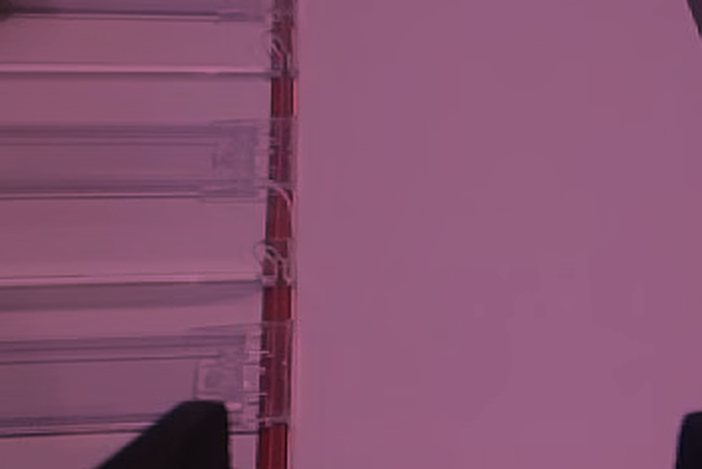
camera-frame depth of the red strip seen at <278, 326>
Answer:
14 inches.
